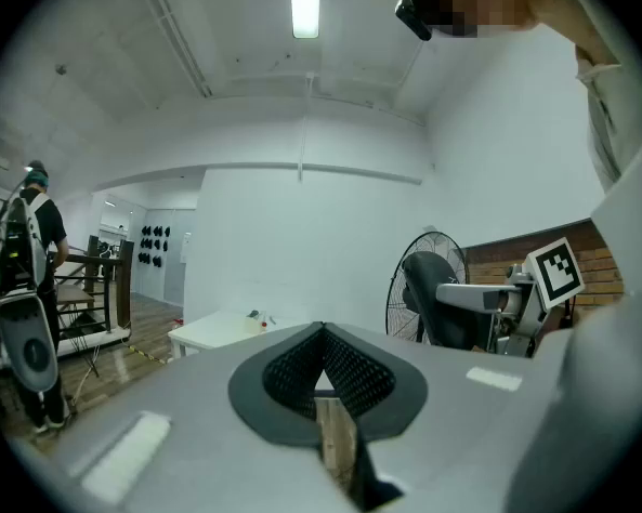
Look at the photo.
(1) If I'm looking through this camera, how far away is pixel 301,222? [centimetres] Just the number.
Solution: 133.3
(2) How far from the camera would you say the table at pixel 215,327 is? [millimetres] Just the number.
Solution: 892
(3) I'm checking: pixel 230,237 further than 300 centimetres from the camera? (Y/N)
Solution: N
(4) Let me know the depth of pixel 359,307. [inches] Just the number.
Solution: 51.1
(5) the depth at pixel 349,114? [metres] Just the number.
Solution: 1.388
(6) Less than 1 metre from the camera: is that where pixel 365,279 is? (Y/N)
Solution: N
